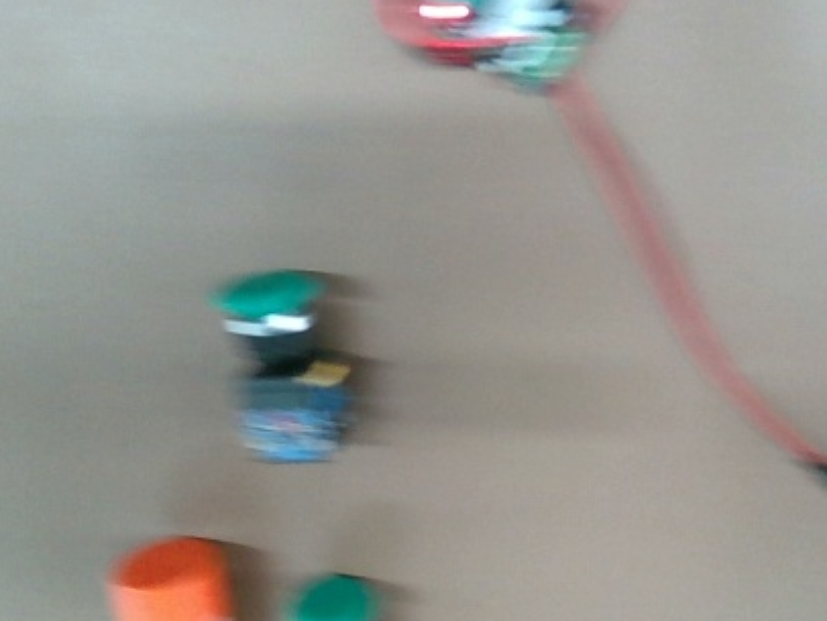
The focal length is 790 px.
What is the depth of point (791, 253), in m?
0.306
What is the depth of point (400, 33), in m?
0.297
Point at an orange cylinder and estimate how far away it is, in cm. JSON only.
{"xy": [172, 599], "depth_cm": 36.4}
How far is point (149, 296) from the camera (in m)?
0.352
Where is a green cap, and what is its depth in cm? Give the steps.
Location: (284, 292)
Edge pixels: (217, 305), (323, 284)
Span in the image = √((323 − 217)² + (305 − 284)²) = 108 px
Physical span ≈ 4.3 cm
Distance from the camera = focal length × physical span / span in the image = 790 × 4.3 / 108 = 31.5 cm
